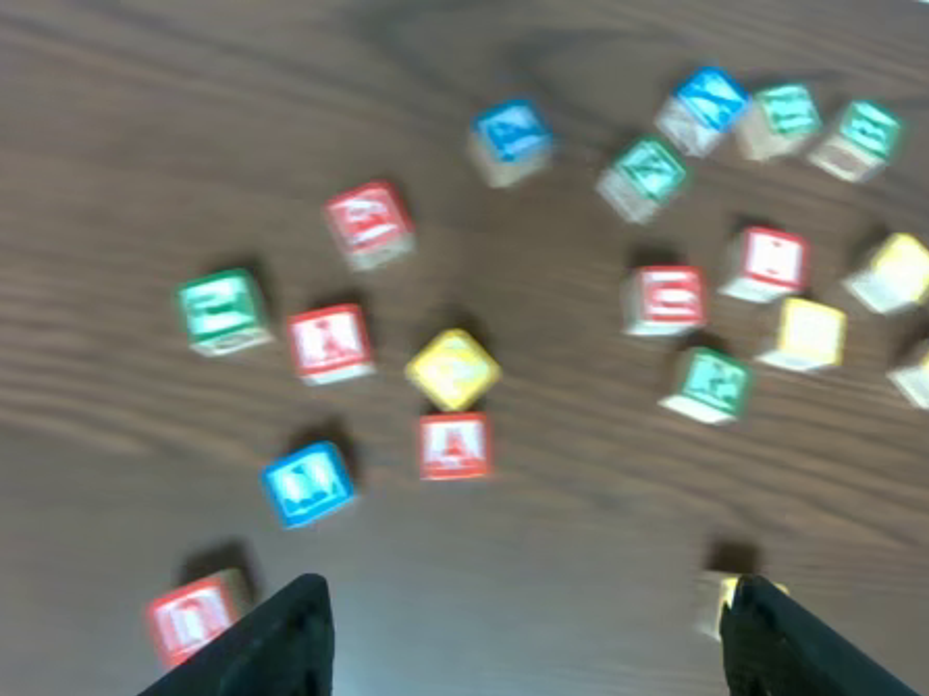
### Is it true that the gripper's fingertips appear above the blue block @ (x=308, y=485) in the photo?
No.

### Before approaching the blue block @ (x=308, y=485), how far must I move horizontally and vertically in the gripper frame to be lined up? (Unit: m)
Move the gripper 0.098 m left and 0.108 m down.

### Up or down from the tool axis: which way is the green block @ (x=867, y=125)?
Go up.

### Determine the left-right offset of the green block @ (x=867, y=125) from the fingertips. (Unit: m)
About 0.195 m right.

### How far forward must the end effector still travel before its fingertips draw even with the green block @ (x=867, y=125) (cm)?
Approximately 33.5 cm.

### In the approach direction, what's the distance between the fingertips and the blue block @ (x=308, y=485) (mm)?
183 mm from the fingertips.

